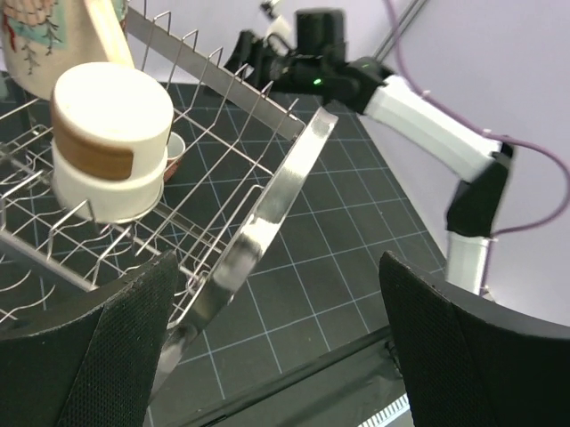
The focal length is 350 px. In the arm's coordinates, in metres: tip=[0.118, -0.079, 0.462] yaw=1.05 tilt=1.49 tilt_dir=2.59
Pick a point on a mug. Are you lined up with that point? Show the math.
Mug: at (50, 36)
Going straight down, the gripper lands at: (153, 396)
Gap right in the picture ≈ -0.148 m
Gap up in the picture ≈ 0.168 m
Picture right, in the arm's axes = (cos(yaw), sin(yaw)) = (cos(1.05), sin(1.05)) = (0.498, 0.867)
Picture up, in the arm's axes = (-sin(yaw), cos(yaw)) = (-0.867, 0.498)
Move = gap right × picture right + gap up × picture up = -0.148 × (0.498, 0.867) + 0.168 × (-0.867, 0.498) = (-0.219, -0.045) m
Target = tip + move = (0.118, -0.079) + (-0.219, -0.045) = (-0.101, -0.124) m
Length of the move = √((-0.219)² + (-0.045)²) = 0.224 m
Lined up (within 0.02 m)? 0.224 ≥ 0.02, so no
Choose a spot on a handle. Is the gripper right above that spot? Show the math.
Handle: at (113, 55)
Going straight down, the gripper lands at: (153, 396)
Gap right in the picture ≈ -0.104 m
Gap up in the picture ≈ 0.154 m
Picture right, in the arm's axes = (cos(yaw), sin(yaw)) = (cos(1.05), sin(1.05)) = (0.498, 0.867)
Picture up, in the arm's axes = (-sin(yaw), cos(yaw)) = (-0.867, 0.498)
Move = gap right × picture right + gap up × picture up = -0.104 × (0.498, 0.867) + 0.154 × (-0.867, 0.498) = (-0.185, -0.013) m
Target = tip + move = (0.118, -0.079) + (-0.185, -0.013) = (-0.067, -0.092) m
Length of the move = √((-0.185)² + (-0.013)²) = 0.185 m
Lined up (within 0.02 m)? 0.185 ≥ 0.02, so no
